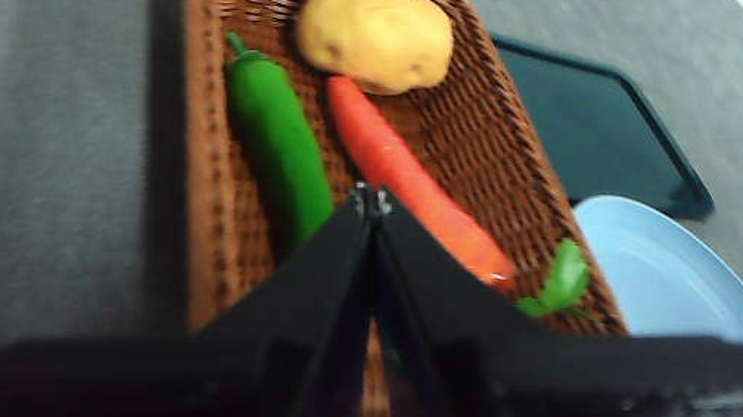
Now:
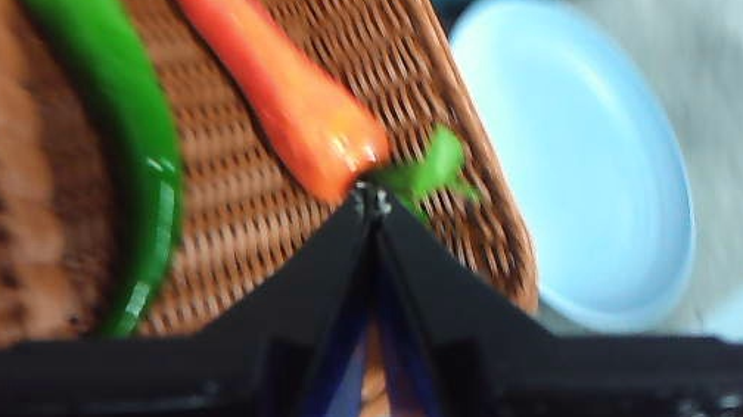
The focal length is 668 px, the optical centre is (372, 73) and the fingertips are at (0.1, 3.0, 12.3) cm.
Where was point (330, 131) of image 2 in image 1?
[463, 252]
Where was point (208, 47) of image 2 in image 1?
[360, 175]
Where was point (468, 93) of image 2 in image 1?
[584, 240]
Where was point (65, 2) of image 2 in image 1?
[267, 103]
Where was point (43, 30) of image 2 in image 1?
[244, 134]
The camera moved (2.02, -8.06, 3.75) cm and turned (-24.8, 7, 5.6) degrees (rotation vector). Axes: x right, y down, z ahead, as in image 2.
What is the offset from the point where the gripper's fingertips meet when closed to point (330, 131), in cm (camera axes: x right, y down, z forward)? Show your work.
In image 1: (463, 252)
Lens distortion: small
Without the rotation = (463, 252) rotated by (24.8, -7, -5.6) degrees = (381, -48)
Parallax in y = -48 - 131 = -179 px
Pixels from centre = -48 - 73 = -121 px
Depth = (focal length * move down - pixels from centre * move ahead) / parallax = (668 * (-8.06) - (-121) * 3.75) / (-179) = (-5384.08 - (-453.75)) / (-179) = -4930.33 / (-179) = 27.5 cm
Right of the camera = (x - centre x) * depth / focal length = (330 - 372) * 27.5 / 668 = -1.7 cm
Down from the camera = (y - centre y) * depth / focal length = (131 - 73) * 27.5 / 668 = 2.4 cm
From the fingertips = (right, down, depth) - fingertips = (-1.7, 2.4, 27.5) - (0.1, 3.0, 12.3) = (-1.8, -0.6, 15.2) cm
Would the fingertips close on that exact spot? no
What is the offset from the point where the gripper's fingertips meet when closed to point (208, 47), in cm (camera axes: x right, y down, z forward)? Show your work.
In image 1: (360, 175)
Lens distortion: small
Without the rotation = (360, 175) rotated by (24.8, -7, -5.6) degrees = (271, -115)
Parallax in y = -115 - 47 = -162 px
Pixels from centre = -115 - 73 = -188 px
Depth = (focal length * move down - pixels from centre * move ahead) / parallax = (668 * (-8.06) - (-188) * 3.75) / (-162) = (-5384.08 - (-705)) / (-162) = -4679.08 / (-162) = 28.9 cm
Right of the camera = (x - centre x) * depth / focal length = (208 - 372) * 28.9 / 668 = -7.1 cm
Down from the camera = (y - centre y) * depth / focal length = (47 - 73) * 28.9 / 668 = -1.1 cm
From the fingertips = (right, down, depth) - fingertips = (-7.1, -1.1, 28.9) - (0.1, 3.0, 12.3) = (-7.2, -4.1, 16.6) cm
Would the fingertips close on that exact spot? no
